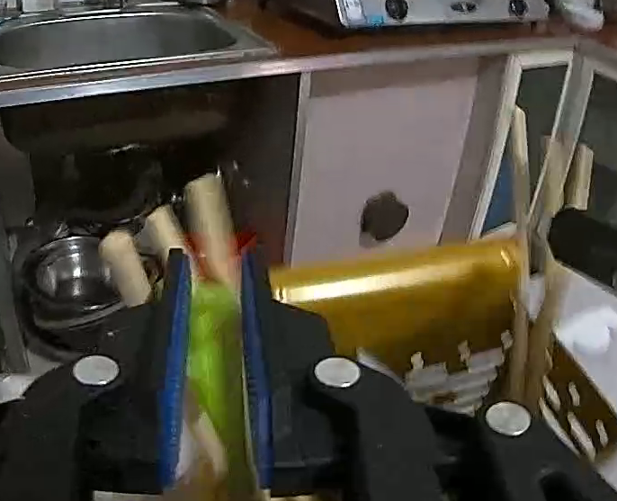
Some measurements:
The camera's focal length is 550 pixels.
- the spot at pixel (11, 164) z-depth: 47.2in
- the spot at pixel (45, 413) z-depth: 2.9in
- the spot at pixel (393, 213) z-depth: 53.0in
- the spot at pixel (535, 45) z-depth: 48.6in
